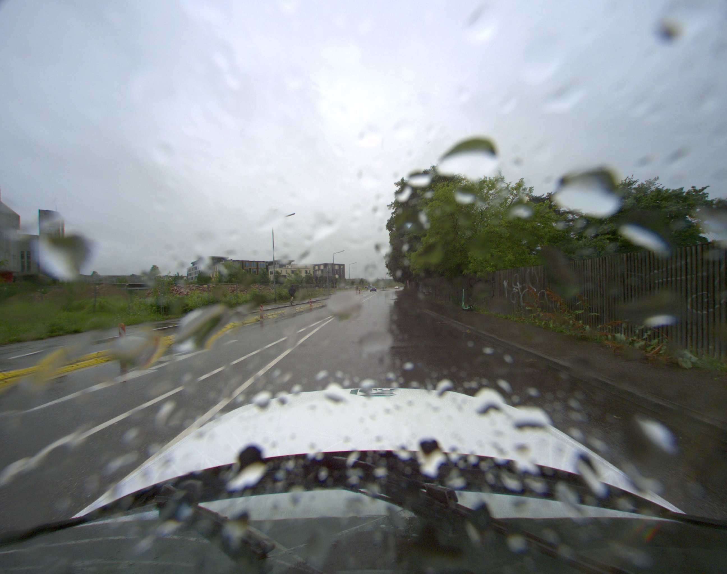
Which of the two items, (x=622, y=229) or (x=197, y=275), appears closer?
(x=622, y=229)

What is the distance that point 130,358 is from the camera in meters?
6.60

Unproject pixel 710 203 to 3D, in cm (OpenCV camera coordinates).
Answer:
(4992, -1187, 3970)

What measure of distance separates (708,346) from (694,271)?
1.33 metres

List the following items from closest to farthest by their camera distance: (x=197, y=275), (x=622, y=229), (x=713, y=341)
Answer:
(x=713, y=341) → (x=622, y=229) → (x=197, y=275)

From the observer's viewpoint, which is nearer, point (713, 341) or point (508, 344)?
point (713, 341)

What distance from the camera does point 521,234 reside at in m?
17.4

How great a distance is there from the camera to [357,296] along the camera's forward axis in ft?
162

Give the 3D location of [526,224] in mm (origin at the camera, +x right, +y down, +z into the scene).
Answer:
(8447, -3208, 14519)

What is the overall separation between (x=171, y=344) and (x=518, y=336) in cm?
996

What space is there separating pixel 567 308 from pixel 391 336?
16.8 feet

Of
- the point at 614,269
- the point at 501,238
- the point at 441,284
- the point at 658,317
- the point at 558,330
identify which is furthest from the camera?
the point at 441,284

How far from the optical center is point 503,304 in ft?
39.5

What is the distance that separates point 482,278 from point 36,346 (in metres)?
18.1

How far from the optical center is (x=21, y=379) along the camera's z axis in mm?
4741

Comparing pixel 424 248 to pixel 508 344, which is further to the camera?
pixel 424 248

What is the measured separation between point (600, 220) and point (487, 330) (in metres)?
56.6

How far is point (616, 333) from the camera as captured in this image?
647cm

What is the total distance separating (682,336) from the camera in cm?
511

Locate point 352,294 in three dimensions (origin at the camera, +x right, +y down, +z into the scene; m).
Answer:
(-2.78, 1.66, 48.85)

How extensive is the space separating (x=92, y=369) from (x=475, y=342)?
358 inches

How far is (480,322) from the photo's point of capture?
395 inches

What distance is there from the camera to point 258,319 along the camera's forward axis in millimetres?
13284
